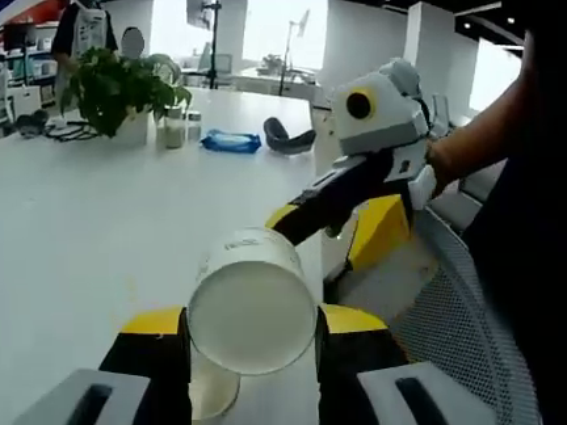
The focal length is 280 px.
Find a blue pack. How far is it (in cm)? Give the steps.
Pixel: (229, 142)
Edges: (204, 138), (260, 145)
Span in the image = √((260 − 204)² + (145 − 138)²) = 56 px
Physical span ≈ 17.1 cm
Depth = focal length × physical span ÷ span in the image = 280 × 17.1 ÷ 56 = 85.5 cm
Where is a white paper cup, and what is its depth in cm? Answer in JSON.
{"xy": [252, 315], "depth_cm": 9.9}
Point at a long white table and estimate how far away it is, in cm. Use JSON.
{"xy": [34, 245], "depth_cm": 36.0}
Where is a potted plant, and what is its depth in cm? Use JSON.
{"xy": [122, 89], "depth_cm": 66.5}
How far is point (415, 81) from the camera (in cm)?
20.6
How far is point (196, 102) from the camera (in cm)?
147.0
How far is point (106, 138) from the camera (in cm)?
85.6
